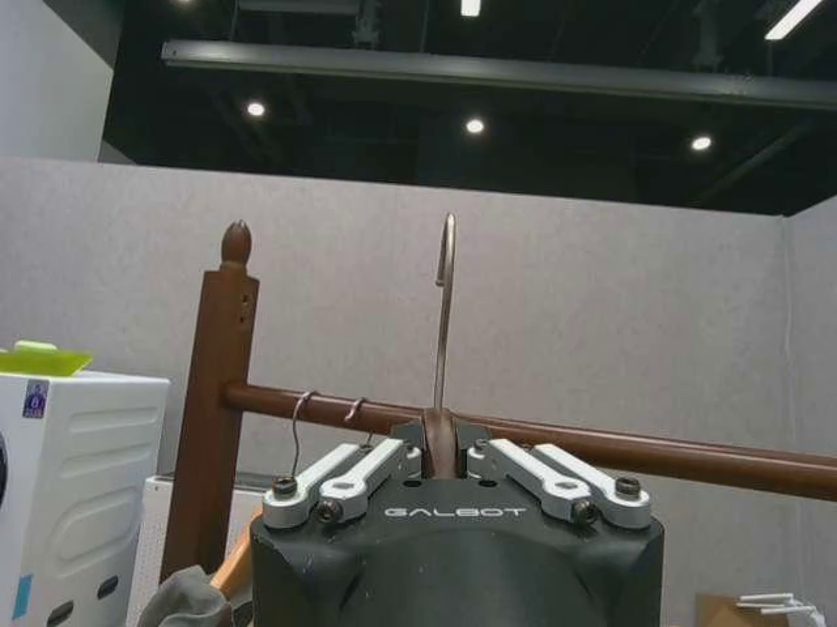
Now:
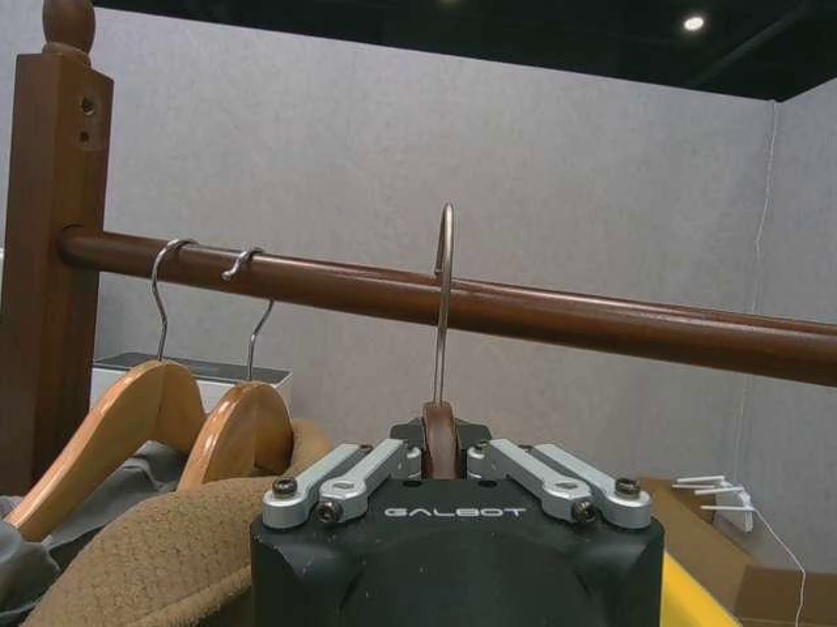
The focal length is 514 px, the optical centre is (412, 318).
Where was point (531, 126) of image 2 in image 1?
[556, 248]
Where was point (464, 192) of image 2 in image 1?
[498, 309]
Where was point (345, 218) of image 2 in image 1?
[389, 336]
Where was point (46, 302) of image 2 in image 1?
[213, 437]
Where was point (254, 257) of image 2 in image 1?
[362, 405]
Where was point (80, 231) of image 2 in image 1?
[234, 385]
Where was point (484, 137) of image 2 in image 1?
[514, 260]
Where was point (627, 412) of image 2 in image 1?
[676, 521]
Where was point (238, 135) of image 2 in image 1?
[295, 266]
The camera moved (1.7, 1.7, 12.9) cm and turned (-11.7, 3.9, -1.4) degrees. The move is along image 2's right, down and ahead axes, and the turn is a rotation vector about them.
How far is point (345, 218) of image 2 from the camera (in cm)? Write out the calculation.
Match in image 1: (389, 336)
Lens distortion: small
With the camera's turn undone = (389, 336) rotated by (11.7, -3.9, 1.4) degrees = (354, 229)
Shift in y = 229 − 218 = 11 px
Pixels from centre = 229 − 318 = -89 px
Depth = (focal length × move down − pixels from centre × move ahead) ÷ shift = (514 × 1.7 − (-89) × 12.9) ÷ 11 = (873.8 − (-1148.1)) ÷ 11 = 2021.9 ÷ 11 = 183.8 cm
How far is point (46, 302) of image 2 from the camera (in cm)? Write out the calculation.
Match in image 1: (213, 437)
Lens distortion: small
With the camera's turn undone = (213, 437) rotated by (11.7, -3.9, 1.4) degrees = (176, 327)
Shift in x = 176 − 46 = 130 px
Pixels from centre = 176 − 412 = -236 px
Depth = (focal length × move right − pixels from centre × move ahead) ÷ shift = (514 × 1.7 − (-236) × 12.9) ÷ 130 = (873.8 − (-3044.4)) ÷ 130 = 3918.2 ÷ 130 = 30.1 cm
